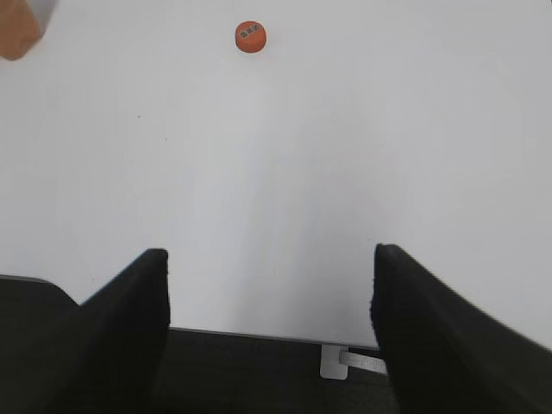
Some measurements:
end effector lateral offset to the orange cap ... 0.6 inches left
measured depth of the orange cap ... 15.6 inches
end effector to the bottle axial ... 11.9 inches
lateral gap to the bottle ... 8.5 inches left
